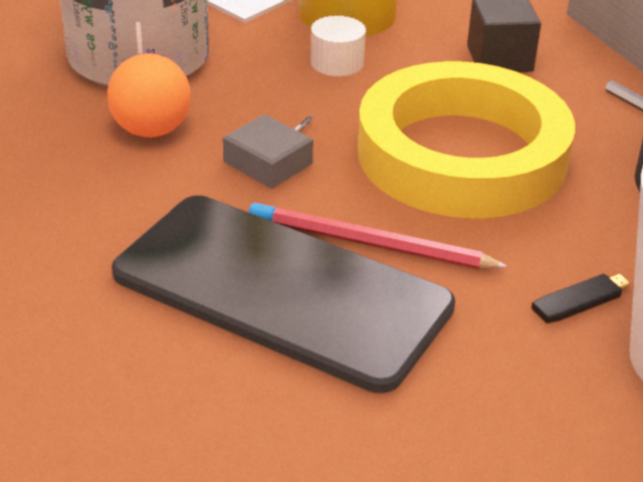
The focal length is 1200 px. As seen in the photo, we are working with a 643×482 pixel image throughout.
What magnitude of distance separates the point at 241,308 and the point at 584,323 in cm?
15.0

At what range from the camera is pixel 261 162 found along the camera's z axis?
59.1 centimetres

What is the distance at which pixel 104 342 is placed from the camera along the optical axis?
20.03 inches

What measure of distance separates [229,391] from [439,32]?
32.4 cm

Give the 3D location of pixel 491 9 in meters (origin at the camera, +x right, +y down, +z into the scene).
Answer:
(0.097, -0.132, 0.685)

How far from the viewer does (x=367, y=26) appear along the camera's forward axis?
2.357ft

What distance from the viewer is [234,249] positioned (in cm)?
54.7

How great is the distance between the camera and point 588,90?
26.80 inches

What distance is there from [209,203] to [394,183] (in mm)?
91

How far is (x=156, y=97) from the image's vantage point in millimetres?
603

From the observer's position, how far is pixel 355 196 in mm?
596

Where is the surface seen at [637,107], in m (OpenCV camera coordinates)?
(0.175, -0.074, 0.666)

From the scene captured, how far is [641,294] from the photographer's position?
1.568 ft

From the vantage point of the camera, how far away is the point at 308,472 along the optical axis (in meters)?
0.456

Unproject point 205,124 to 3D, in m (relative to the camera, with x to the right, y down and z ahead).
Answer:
(-0.062, -0.063, 0.643)
